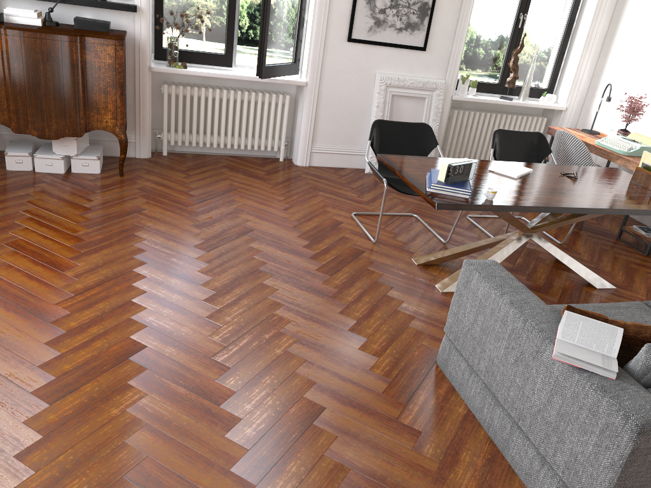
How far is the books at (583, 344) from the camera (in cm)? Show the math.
Edge pixels: (557, 333), (618, 353)
Real span ~ 25.1 cm
Span in pixels = sqrt((618 - 557)**2 + (353 - 333)**2) = 64 px
Focal length ~ 560 px
Depth = focal length * real span / span in pixels = 560 * 25.1 / 64 = 219.6 cm
